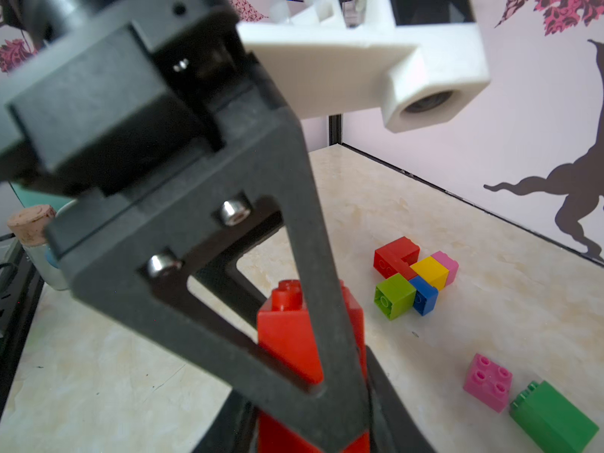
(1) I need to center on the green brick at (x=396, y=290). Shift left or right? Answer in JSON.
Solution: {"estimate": "right"}
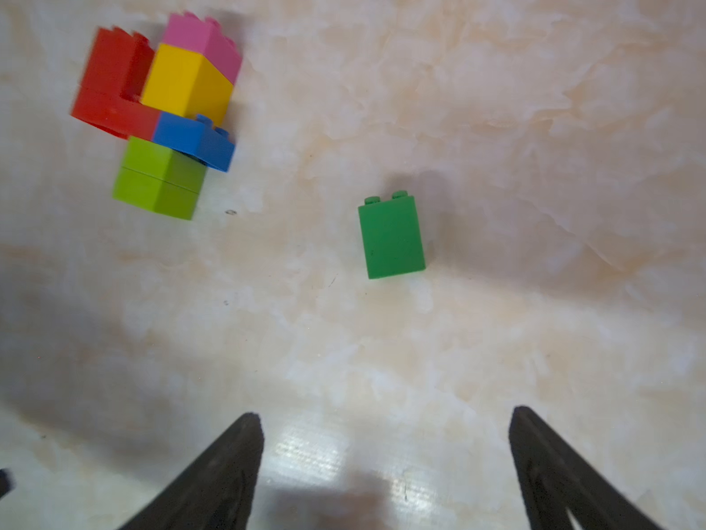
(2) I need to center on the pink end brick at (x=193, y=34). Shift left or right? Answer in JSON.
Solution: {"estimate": "left"}
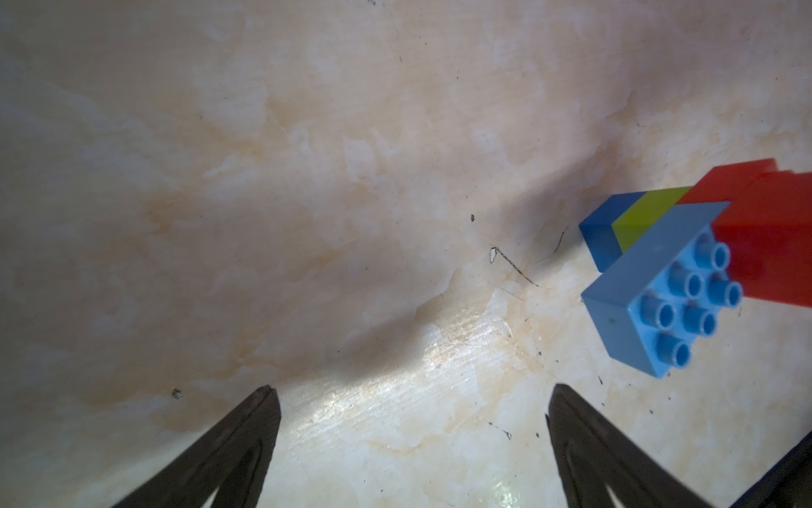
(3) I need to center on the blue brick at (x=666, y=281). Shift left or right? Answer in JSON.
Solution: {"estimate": "right"}
